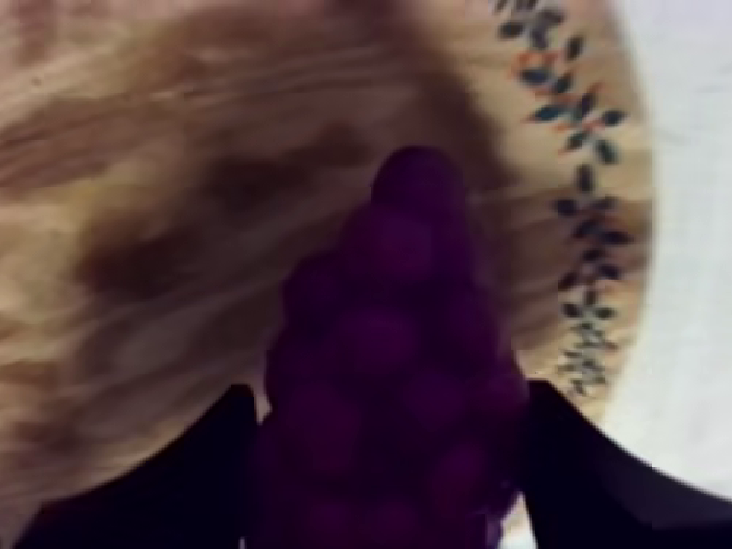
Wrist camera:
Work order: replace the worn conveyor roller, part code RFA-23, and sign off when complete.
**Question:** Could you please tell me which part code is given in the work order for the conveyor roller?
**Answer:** The part code given for the conveyor roller is RFA-23.

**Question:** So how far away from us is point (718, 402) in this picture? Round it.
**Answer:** ~20 centimeters

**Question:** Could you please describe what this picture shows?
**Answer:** A bumpy, dark purple object shaped like a bunch of grapes is seen up close between two dark gripper fingers, above a rounded, wood-patterned surface with a leafy design along its edge.

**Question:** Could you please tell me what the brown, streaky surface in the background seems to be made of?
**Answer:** Wood, or something wood-patterned

